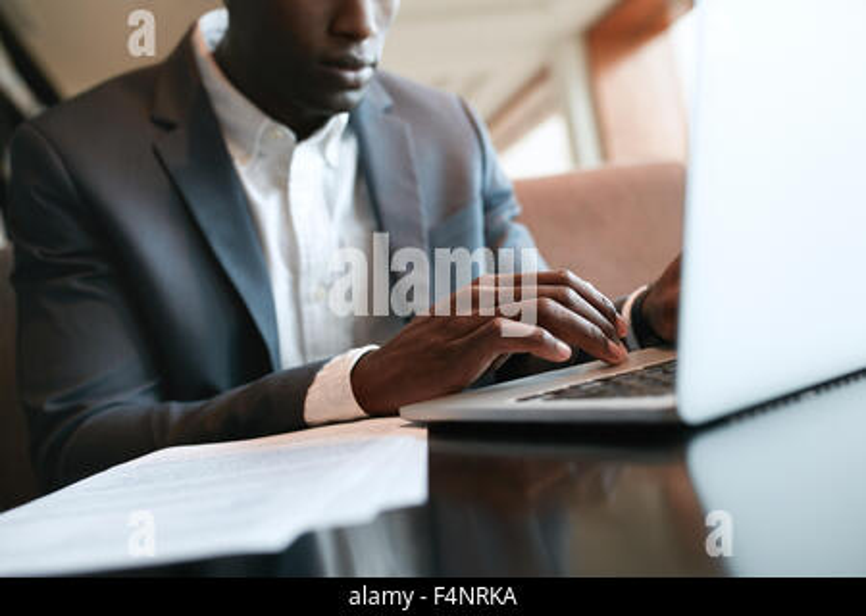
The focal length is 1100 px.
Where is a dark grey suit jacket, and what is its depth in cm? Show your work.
Location: (197, 260)
Opposite edges: (20, 349), (478, 122)
Size in the image = √((478 − 20)² + (349 − 122)²) = 511 px
Actual size ≈ 59.9 cm
Distance = focal length × actual size / size in the image = 1100 × 59.9 / 511 = 128.9 cm
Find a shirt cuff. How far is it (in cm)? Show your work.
Location: (335, 391)
Opposite edges: (314, 426), (356, 349)
Size in the image = √((356 − 314)² + (426 − 349)²) = 88 px
Actual size ≈ 8.2 cm
Distance = focal length × actual size / size in the image = 1100 × 8.2 / 88 = 102.5 cm
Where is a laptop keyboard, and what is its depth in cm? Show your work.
Location: (618, 385)
Opposite edges: (518, 401), (676, 376)
Size in the image = √((676 − 518)² + (401 − 376)²) = 160 px
Actual size ≈ 12.3 cm
Distance = focal length × actual size / size in the image = 1100 × 12.3 / 160 = 84.6 cm
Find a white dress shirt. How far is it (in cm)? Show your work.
Location: (301, 230)
Opposite edges: (224, 10), (358, 414)
Size in the image = √((358 − 224)² + (414 − 10)²) = 426 px
Actual size ≈ 54.7 cm
Distance = focal length × actual size / size in the image = 1100 × 54.7 / 426 = 141.2 cm
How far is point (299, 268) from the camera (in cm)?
139.4
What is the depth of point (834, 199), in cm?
80.6
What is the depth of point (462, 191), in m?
1.505
